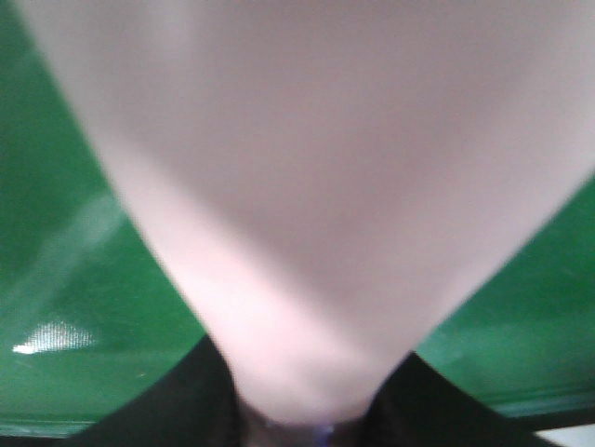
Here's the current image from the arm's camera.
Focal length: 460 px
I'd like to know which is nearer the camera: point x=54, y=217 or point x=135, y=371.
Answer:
point x=54, y=217
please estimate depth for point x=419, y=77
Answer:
about 10.3 centimetres
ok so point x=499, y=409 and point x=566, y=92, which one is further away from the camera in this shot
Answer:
point x=499, y=409
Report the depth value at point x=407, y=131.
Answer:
about 10.4 centimetres
